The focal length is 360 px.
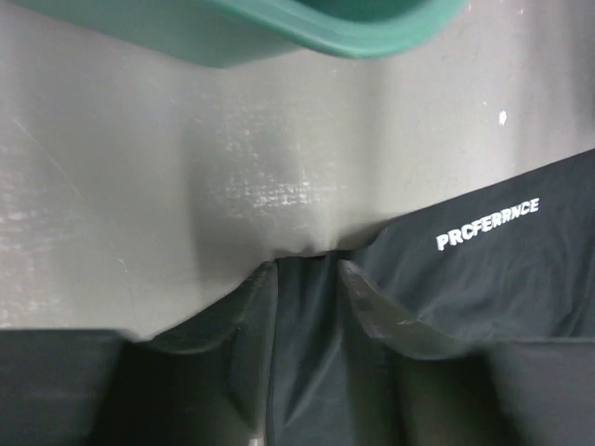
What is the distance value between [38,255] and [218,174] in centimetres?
6.3

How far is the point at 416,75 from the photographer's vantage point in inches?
6.40

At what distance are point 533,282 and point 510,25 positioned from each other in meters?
0.16

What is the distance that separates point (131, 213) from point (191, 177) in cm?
2.3

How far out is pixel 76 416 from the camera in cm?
3.0

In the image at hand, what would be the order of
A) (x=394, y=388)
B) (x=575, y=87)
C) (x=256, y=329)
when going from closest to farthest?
1. (x=394, y=388)
2. (x=256, y=329)
3. (x=575, y=87)

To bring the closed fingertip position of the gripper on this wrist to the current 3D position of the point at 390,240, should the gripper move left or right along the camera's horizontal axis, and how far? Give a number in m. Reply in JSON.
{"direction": "right", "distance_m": 0.042}

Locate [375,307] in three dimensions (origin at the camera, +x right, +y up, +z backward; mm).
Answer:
(19, -22, -95)

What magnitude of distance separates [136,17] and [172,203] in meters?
0.06

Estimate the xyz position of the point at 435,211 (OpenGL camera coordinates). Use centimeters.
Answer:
(6.8, 0.6, -18.6)

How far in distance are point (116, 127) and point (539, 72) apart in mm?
214

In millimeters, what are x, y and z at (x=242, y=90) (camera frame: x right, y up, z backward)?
(-22, 48, -131)

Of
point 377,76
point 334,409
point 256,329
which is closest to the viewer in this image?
point 256,329

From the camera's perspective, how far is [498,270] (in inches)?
8.63

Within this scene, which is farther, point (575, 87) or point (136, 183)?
point (575, 87)

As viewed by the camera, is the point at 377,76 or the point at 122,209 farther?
the point at 377,76

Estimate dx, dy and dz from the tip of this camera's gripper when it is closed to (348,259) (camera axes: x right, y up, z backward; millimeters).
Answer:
(20, 2, -19)

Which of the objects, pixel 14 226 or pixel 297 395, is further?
pixel 297 395

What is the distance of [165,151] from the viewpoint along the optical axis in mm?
125

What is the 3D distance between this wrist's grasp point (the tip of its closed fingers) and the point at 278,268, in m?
0.01

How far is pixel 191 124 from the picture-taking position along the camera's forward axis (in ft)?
0.41

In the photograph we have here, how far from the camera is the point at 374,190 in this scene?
0.546ft

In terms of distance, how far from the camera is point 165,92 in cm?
12.0

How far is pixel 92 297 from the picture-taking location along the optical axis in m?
0.12

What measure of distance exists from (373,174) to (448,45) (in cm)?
7.0

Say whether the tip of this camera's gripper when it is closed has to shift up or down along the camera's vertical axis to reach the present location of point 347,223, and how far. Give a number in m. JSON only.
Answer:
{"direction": "up", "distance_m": 0.019}

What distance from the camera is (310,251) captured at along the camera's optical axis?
15.9 centimetres
